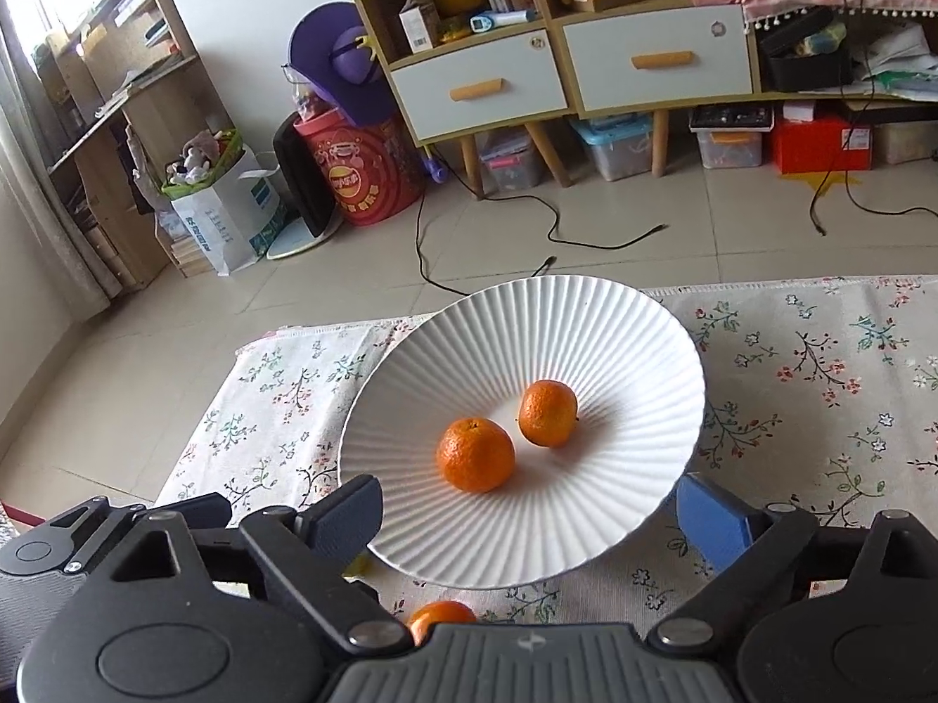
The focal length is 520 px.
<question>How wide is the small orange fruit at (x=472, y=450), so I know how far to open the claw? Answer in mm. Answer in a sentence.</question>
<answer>A grasp on the small orange fruit at (x=472, y=450) requires a jaw opening of about 42 mm.</answer>
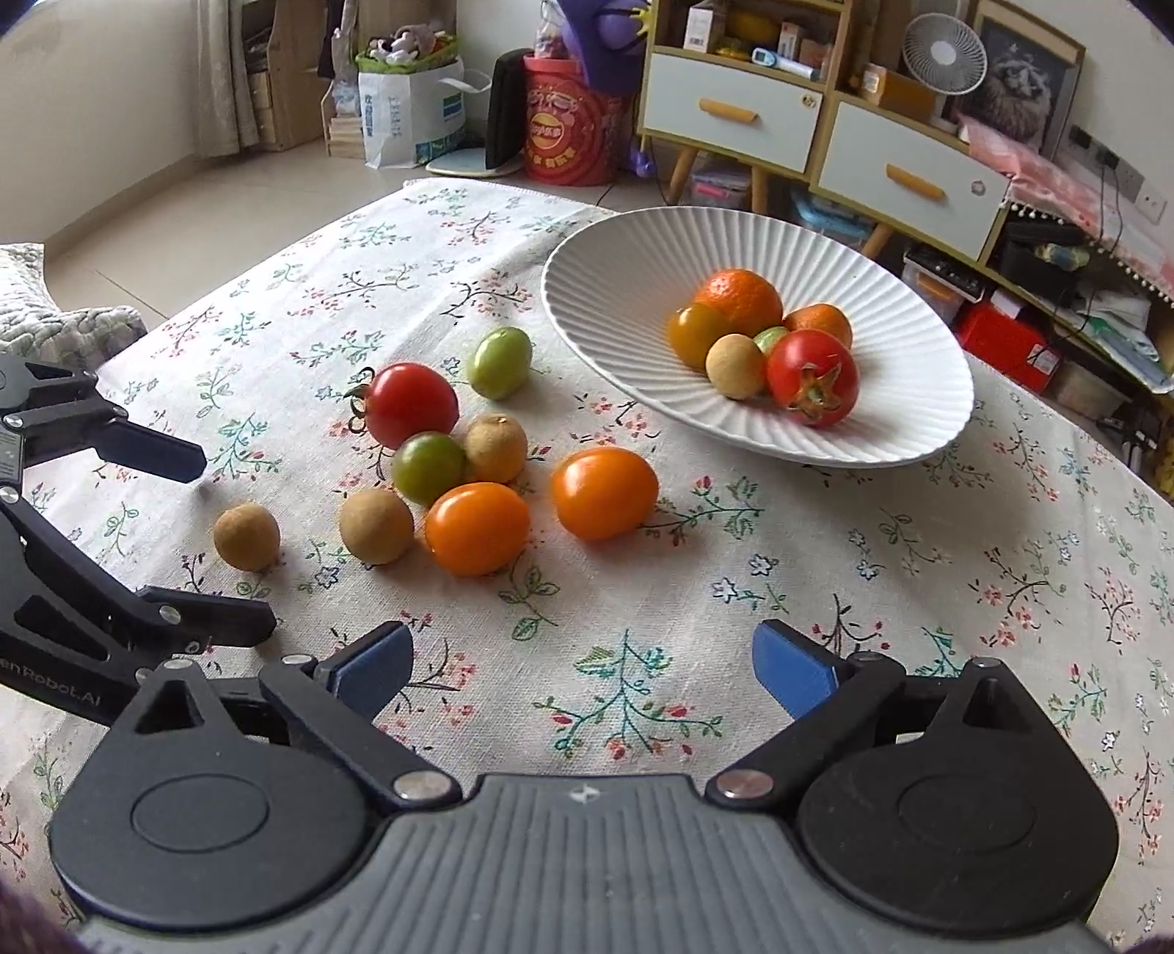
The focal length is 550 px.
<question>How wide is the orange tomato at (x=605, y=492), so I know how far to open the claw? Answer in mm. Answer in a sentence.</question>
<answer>A grasp on the orange tomato at (x=605, y=492) requires a jaw opening of about 36 mm.</answer>
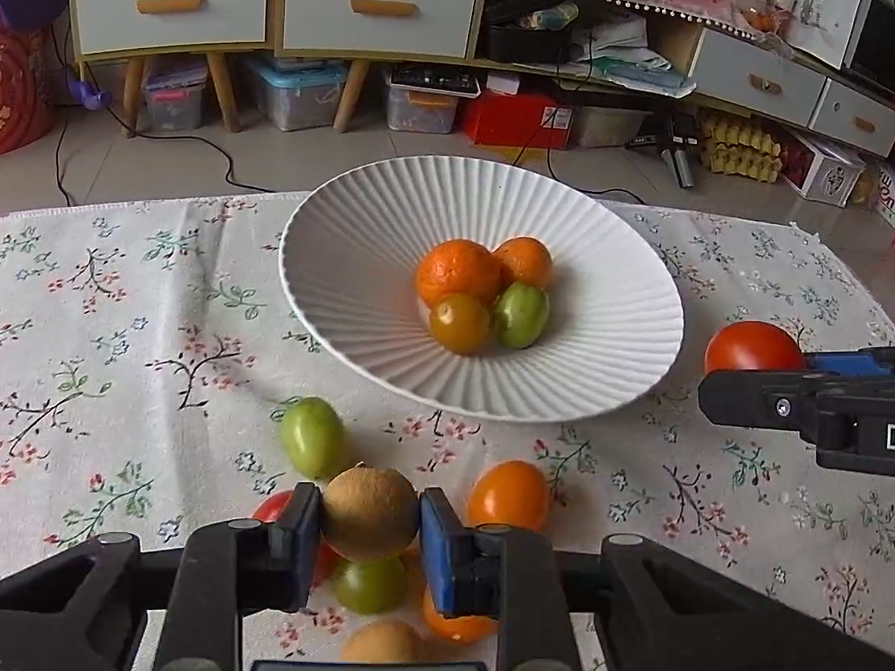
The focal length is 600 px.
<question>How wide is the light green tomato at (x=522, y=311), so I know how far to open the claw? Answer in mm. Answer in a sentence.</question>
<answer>A grasp on the light green tomato at (x=522, y=311) requires a jaw opening of about 28 mm.</answer>
